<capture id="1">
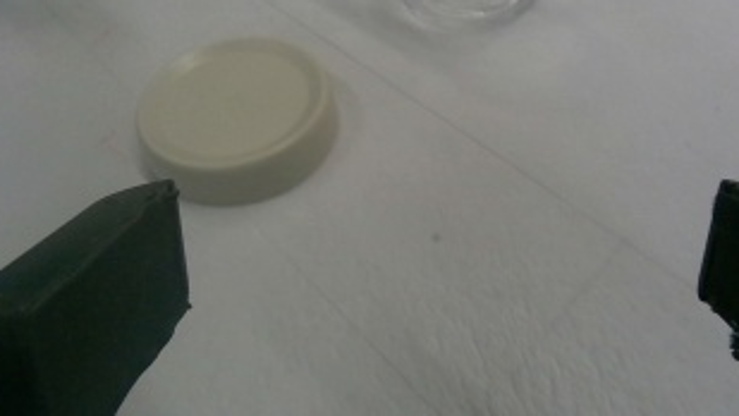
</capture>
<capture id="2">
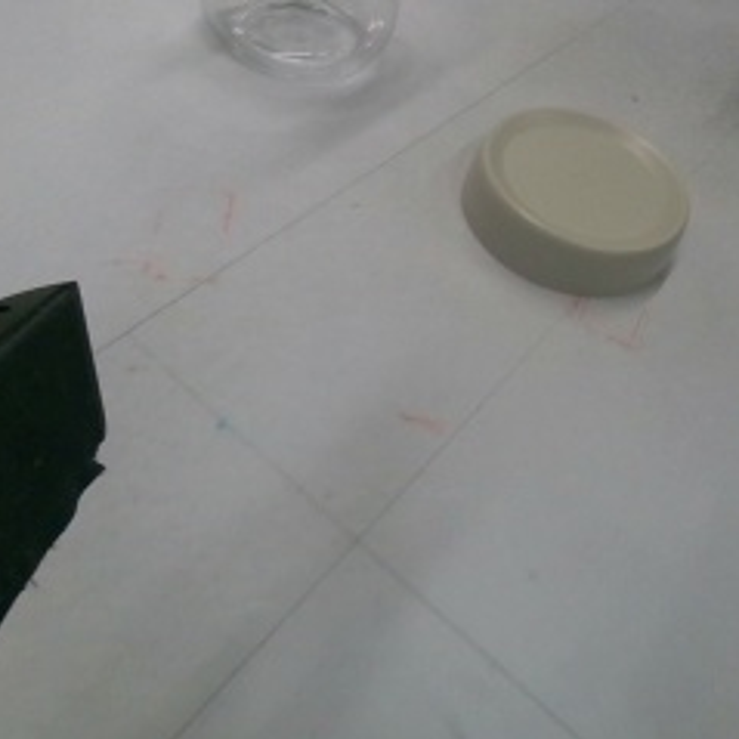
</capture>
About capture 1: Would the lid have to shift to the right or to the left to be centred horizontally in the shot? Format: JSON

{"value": "right"}

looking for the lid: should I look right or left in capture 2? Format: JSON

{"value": "right"}

